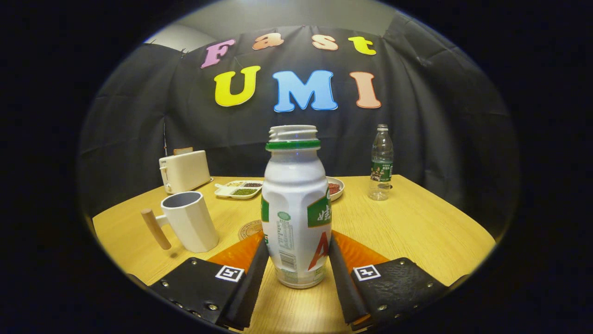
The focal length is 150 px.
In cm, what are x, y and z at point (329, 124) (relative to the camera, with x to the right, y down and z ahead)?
(16.0, -30.7, 79.5)

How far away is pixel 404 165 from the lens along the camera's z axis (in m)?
0.77

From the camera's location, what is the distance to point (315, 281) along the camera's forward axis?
12.2 cm

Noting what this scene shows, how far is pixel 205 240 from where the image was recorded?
0.19 metres

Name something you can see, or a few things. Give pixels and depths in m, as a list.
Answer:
- cup (188, 222): 0.168 m
- coaster (250, 229): 0.278 m
- uncapped bottle (296, 204): 0.094 m

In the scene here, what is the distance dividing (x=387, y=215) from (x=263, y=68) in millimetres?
1052

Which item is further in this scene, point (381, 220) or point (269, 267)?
point (381, 220)

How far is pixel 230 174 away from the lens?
0.93 m

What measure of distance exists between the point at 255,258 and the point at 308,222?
50 millimetres

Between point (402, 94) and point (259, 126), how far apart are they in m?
0.92

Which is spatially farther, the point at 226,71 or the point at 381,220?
the point at 226,71

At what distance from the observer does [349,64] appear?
673 mm

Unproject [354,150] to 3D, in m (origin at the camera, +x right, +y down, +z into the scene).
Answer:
(0.309, -0.146, 0.825)

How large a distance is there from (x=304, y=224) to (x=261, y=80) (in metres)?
0.97

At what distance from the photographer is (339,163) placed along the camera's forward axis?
850 mm

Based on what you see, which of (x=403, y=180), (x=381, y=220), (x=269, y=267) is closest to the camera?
(x=269, y=267)

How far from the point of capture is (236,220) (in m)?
0.32

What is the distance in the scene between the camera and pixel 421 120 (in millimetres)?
613
